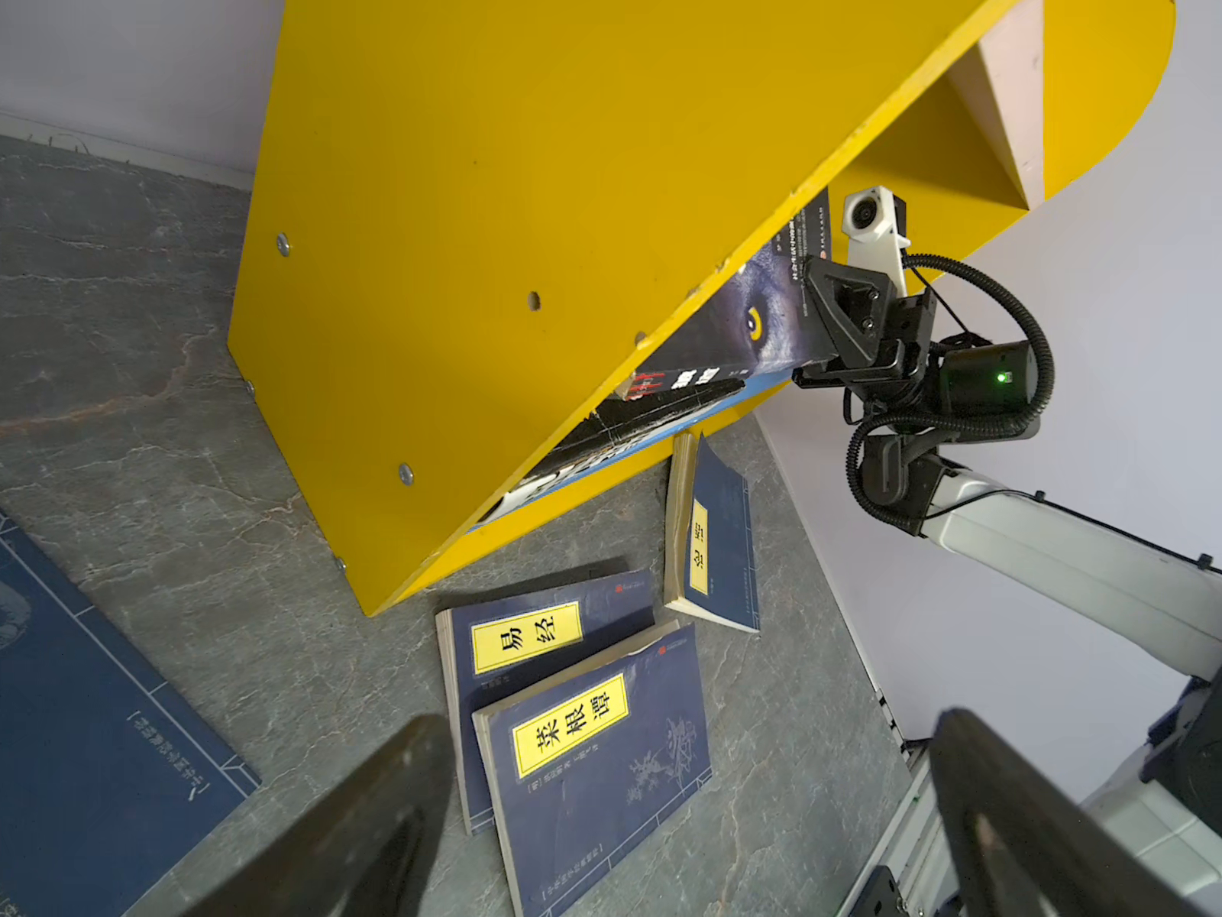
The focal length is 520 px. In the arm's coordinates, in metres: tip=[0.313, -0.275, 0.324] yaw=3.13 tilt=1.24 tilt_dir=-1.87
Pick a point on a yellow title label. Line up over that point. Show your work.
Yellow title label: at (569, 724)
Where the gripper would land: (310, 845)
Gap right in the picture ≈ 0.131 m
Gap up in the picture ≈ 0.069 m
Picture right, in the arm's axes = (cos(yaw), sin(yaw)) = (cos(3.13), sin(3.13)) = (-1.000, 0.012)
Picture up, in the arm's axes = (-sin(yaw), cos(yaw)) = (-0.012, -1.000)
Move = gap right × picture right + gap up × picture up = 0.131 × (-1.000, 0.012) + 0.069 × (-0.012, -1.000) = (-0.132, -0.067) m
Goal = tip + move = (0.313, -0.275) + (-0.132, -0.067) = (0.181, -0.342) m
Distance to move = √((-0.132)² + (-0.067)²) = 0.148 m
Already lined up (within 0.02 m)? 0.148 ≥ 0.02, so no
